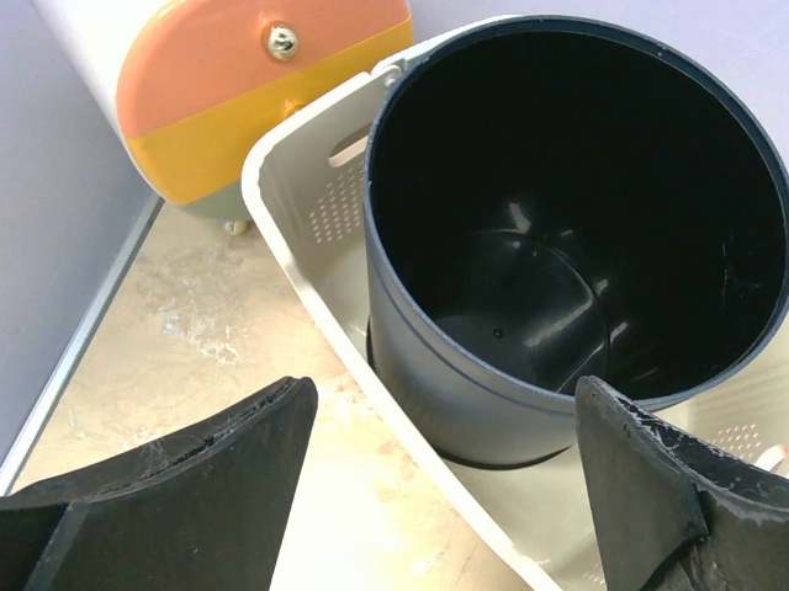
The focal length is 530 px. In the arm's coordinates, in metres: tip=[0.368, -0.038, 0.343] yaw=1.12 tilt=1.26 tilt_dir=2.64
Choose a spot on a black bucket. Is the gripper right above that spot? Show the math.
Black bucket: at (583, 221)
Going straight down, the gripper lands at: (413, 462)
Gap right in the picture ≈ 0.141 m
Gap up in the picture ≈ 0.212 m
Picture right, in the arm's axes = (cos(yaw), sin(yaw)) = (cos(1.12), sin(1.12)) = (0.436, 0.900)
Picture up, in the arm's axes = (-sin(yaw), cos(yaw)) = (-0.900, 0.436)
Move = gap right × picture right + gap up × picture up = 0.141 × (0.436, 0.900) + 0.212 × (-0.900, 0.436) = (-0.129, 0.219) m
Target = tip + move = (0.368, -0.038) + (-0.129, 0.219) = (0.239, 0.181) m
Length of the move = √((-0.129)² + 0.219²) = 0.254 m
Lined up (within 0.02 m)? 0.254 ≥ 0.02, so no
